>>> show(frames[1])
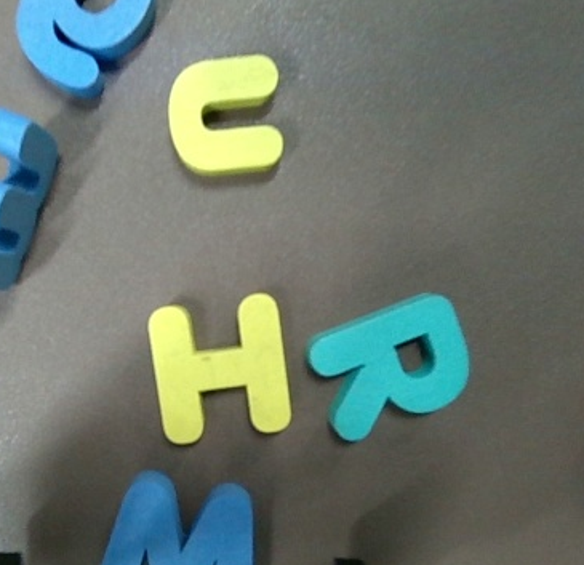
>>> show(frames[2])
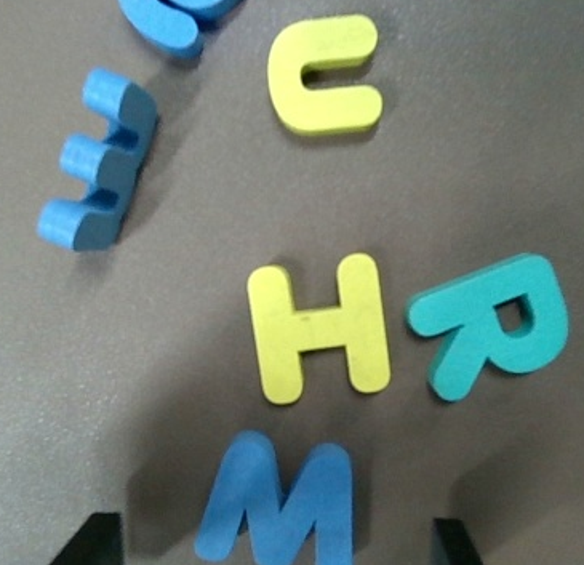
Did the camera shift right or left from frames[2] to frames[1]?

right

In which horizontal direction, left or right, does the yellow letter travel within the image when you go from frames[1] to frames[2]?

right

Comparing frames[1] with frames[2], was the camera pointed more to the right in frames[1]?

yes

